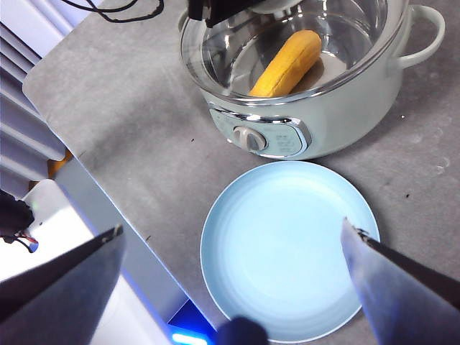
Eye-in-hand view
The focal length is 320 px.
How far ahead of your fingertips is the plate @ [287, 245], counting only the way the gripper faces (cm)? No need to be exact. Answer in JSON.
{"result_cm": 20}

Distance between end-effector fingertips and the yellow corn (cm)? No need to be exact. Answer in JSON.
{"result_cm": 30}

Is the target, the plate, left or right of where the fingers are? Answer in JSON.
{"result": "right"}

how far r the fingers from the steamer
I need it in cm. No need to be exact. Answer in JSON.
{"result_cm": 25}

In the wrist-mounted camera's picture, how far above or below the tool's aim does the plate appear (cm)? No need to be exact. Answer in JSON. Use signs: + is up.
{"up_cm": -14}

